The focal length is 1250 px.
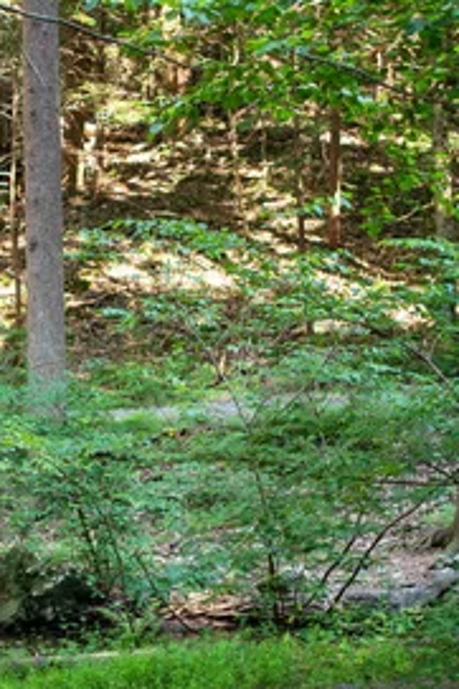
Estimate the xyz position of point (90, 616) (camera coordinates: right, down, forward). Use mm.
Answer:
(-1293, 2518, 11358)

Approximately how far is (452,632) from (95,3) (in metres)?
4.14

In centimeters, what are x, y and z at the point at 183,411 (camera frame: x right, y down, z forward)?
(-35, 52, 966)

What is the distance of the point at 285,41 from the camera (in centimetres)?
674

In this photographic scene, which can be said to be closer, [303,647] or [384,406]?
[384,406]

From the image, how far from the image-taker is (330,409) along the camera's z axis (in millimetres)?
9121

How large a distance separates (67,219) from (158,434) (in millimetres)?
14323

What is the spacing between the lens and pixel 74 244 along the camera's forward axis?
22368mm

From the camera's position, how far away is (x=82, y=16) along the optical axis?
21.3m

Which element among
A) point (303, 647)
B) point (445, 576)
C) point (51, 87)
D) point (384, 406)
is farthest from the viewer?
point (51, 87)

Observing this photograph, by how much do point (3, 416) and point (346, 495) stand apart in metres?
3.86

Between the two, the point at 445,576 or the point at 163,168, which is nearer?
the point at 445,576

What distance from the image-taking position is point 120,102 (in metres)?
21.1

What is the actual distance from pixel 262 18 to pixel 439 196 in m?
5.10

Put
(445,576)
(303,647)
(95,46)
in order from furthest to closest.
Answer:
(95,46) → (445,576) → (303,647)

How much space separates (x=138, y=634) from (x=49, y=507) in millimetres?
1364

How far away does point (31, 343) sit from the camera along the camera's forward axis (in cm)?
1626

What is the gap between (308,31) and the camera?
7.18 metres

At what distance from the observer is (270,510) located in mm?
9105

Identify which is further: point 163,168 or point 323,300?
point 163,168

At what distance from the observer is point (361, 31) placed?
42.6 feet

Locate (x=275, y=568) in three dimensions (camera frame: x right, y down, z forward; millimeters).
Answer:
(363, 1777, 9788)

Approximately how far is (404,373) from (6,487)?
16.5 ft
